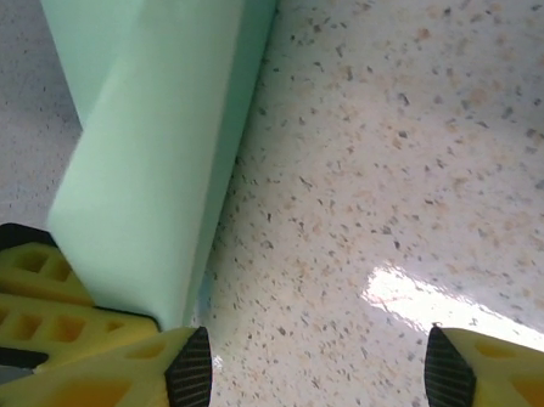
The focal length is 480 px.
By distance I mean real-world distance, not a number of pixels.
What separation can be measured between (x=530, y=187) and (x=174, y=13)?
99mm

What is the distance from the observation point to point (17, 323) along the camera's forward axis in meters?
0.161

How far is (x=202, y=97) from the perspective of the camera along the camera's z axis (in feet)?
0.425

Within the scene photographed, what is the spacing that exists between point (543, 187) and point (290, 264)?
10.1 cm

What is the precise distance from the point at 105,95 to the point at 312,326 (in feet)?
0.379

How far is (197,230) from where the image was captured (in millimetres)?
157

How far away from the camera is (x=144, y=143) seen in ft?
0.428

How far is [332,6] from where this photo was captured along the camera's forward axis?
0.497 ft

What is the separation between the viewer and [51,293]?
17.3 centimetres

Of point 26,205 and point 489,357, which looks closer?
point 489,357

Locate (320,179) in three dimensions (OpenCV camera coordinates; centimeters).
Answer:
(1.8, -0.9, 17.0)

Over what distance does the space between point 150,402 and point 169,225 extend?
0.284 ft

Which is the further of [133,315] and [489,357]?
[133,315]

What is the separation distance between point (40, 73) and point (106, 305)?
0.244m

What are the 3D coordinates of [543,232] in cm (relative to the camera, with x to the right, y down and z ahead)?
(6.9, 0.8, 11.7)

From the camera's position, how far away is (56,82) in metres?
0.330

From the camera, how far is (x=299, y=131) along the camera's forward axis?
6.80 inches

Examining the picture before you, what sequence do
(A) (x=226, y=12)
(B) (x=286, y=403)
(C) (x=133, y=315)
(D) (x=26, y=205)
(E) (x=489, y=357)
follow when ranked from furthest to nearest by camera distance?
(D) (x=26, y=205), (B) (x=286, y=403), (C) (x=133, y=315), (A) (x=226, y=12), (E) (x=489, y=357)

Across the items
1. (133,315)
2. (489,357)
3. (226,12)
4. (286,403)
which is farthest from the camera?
(286,403)

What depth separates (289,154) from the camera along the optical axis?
7.06 inches

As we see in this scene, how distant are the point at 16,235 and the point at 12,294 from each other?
0.082ft

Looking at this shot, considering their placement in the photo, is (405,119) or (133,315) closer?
(405,119)

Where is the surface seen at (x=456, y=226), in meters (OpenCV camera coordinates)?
(0.053, 0.007, 0.134)
